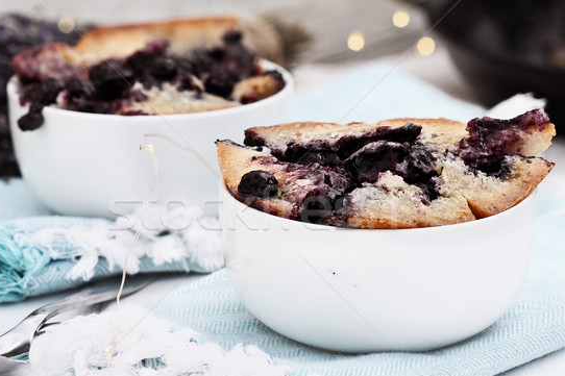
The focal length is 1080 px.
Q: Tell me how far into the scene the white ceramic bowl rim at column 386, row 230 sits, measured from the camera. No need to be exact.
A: 356 mm
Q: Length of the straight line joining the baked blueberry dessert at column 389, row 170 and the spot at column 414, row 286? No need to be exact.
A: 43 mm
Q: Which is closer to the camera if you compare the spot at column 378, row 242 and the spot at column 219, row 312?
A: the spot at column 378, row 242
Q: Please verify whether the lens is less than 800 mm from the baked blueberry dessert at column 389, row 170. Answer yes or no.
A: yes
